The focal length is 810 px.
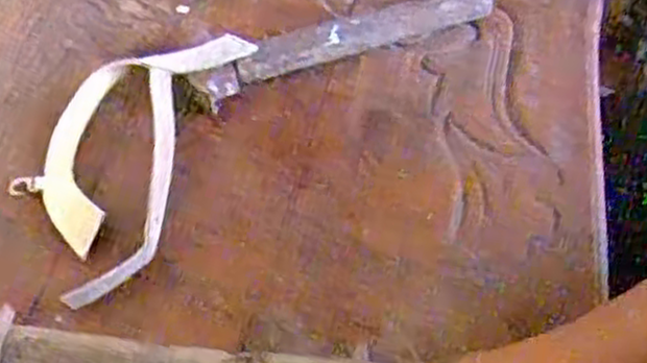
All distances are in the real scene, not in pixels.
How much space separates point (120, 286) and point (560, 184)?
251mm

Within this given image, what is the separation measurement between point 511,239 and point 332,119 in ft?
0.46

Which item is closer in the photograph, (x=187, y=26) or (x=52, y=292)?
(x=52, y=292)

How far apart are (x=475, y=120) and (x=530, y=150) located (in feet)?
0.13

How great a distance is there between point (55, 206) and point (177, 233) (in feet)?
0.26

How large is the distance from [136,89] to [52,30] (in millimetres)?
125

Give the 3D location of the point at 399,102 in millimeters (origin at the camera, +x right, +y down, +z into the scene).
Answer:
(49, -50, 520)

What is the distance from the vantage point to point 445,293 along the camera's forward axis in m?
0.42

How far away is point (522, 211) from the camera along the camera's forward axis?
458 millimetres

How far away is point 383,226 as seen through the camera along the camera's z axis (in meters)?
0.46

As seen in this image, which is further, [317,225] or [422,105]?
[422,105]

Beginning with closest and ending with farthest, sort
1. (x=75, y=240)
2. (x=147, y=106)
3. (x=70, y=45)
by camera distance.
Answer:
1. (x=75, y=240)
2. (x=147, y=106)
3. (x=70, y=45)

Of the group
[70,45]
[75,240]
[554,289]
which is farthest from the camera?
[70,45]

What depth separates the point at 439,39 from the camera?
0.55 m

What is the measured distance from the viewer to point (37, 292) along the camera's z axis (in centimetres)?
43.5

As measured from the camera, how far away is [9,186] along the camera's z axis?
1.614ft

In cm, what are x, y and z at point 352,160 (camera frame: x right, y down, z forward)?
(1.8, -1.3, 49.6)

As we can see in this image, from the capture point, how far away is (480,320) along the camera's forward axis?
0.41m

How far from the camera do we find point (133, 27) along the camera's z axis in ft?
2.00

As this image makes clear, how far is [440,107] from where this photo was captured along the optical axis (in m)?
0.52

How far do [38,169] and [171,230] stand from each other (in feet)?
0.34

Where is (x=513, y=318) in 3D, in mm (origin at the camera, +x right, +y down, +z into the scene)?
(98, 71, 415)
